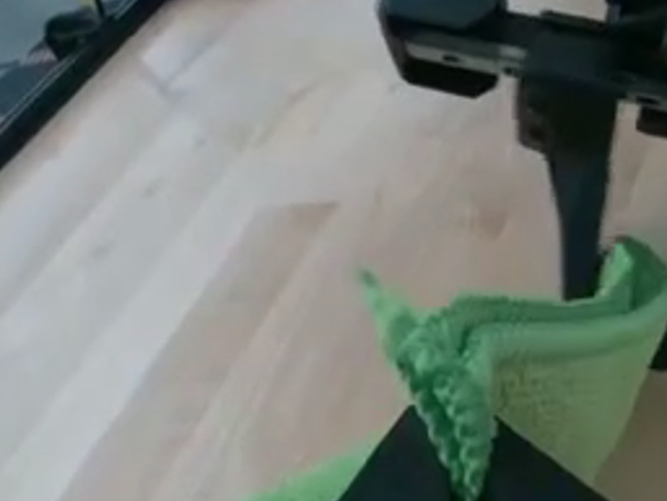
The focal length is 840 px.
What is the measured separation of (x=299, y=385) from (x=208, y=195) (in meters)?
0.177

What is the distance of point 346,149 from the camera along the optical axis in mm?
441

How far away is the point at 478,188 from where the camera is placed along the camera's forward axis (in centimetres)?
36.4

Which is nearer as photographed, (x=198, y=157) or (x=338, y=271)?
(x=338, y=271)

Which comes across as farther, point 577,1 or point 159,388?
point 577,1

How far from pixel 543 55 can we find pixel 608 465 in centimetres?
11.9

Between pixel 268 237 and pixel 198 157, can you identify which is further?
pixel 198 157

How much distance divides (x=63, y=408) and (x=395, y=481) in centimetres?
33.3

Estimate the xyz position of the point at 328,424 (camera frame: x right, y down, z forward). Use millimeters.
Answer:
(-2, 63, 301)

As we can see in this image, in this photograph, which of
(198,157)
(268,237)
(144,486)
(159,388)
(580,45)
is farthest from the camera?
(198,157)

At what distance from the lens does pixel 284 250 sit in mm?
397

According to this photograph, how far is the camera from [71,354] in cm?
41.6

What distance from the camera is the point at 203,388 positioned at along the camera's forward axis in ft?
1.144

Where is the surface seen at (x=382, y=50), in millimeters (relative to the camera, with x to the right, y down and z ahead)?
(30, -118, 508)

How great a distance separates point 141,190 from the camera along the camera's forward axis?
1.687 feet

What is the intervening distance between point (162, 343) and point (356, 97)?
183 mm

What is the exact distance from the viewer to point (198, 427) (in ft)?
1.090

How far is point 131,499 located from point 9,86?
154.42 inches

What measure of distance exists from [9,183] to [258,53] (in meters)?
0.207

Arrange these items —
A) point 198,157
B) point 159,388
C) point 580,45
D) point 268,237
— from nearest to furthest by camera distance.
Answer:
point 580,45
point 159,388
point 268,237
point 198,157

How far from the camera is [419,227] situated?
36.3 cm

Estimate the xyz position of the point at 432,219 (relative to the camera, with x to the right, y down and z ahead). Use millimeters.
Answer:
(43, -13, 362)

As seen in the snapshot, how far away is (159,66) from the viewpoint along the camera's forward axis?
0.660m
